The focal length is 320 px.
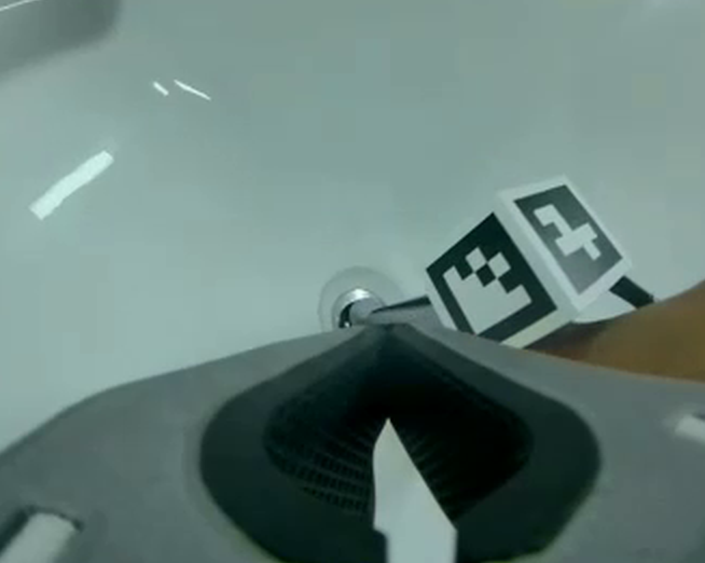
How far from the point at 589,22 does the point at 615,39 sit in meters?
0.04

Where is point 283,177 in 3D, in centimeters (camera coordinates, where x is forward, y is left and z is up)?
(38.7, 8.7, 12.4)

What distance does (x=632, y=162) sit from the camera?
295mm

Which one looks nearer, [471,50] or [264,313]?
[471,50]

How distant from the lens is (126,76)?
324 millimetres

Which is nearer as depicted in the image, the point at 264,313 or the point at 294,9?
the point at 294,9

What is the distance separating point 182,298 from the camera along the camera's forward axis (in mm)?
405

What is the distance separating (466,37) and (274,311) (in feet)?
1.29

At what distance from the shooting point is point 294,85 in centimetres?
33.3

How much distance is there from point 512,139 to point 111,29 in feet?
1.79

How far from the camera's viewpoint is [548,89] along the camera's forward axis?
0.27 meters

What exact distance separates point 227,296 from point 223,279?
0.074 ft

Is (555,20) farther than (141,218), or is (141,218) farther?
(141,218)

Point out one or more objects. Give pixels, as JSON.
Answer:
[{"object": "stopper", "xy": [354, 307]}]

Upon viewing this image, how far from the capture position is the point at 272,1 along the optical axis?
26.9 centimetres

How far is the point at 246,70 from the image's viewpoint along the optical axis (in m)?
0.33

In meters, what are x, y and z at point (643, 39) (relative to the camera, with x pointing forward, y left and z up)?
(0.195, -0.304, 0.226)

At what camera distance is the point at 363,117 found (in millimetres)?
344
